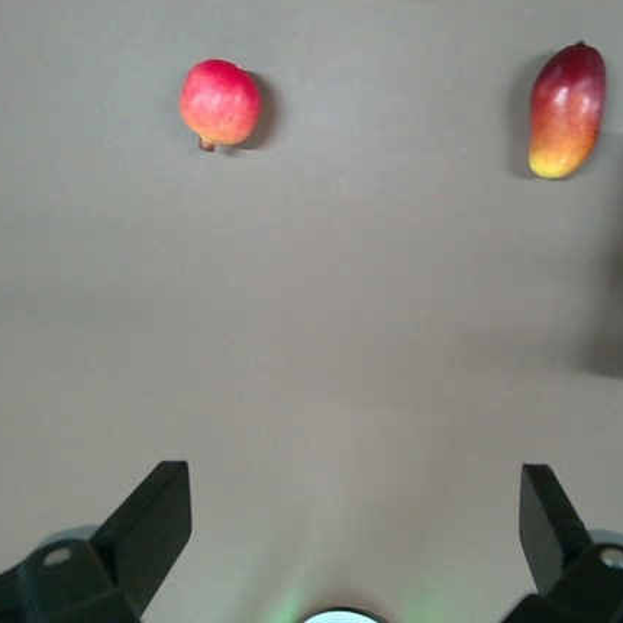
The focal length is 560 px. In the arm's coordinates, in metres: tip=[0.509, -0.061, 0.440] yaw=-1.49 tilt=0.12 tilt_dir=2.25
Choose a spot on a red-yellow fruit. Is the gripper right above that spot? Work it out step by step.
Red-yellow fruit: at (570, 87)
Spot straight below the gripper: (420, 275)
Error right in the picture ≈ 0.139 m
Error up in the picture ≈ 0.178 m
Picture right, in the arm's axes = (cos(yaw), sin(yaw)) = (cos(-1.49), sin(-1.49)) = (0.081, -0.997)
Picture up, in the arm's axes = (-sin(yaw), cos(yaw)) = (0.997, 0.081)
Move = error right · picture right + error up · picture up = 0.139 · (0.081, -0.997) + 0.178 · (0.997, 0.081) = (0.189, -0.124) m
Goal = tip + move = (0.509, -0.061) + (0.189, -0.124) = (0.698, -0.185) m
Length of the move = √(0.189² + (-0.124)²) = 0.226 m
Lined up (within 0.02 m)? 0.226 ≥ 0.02, so no
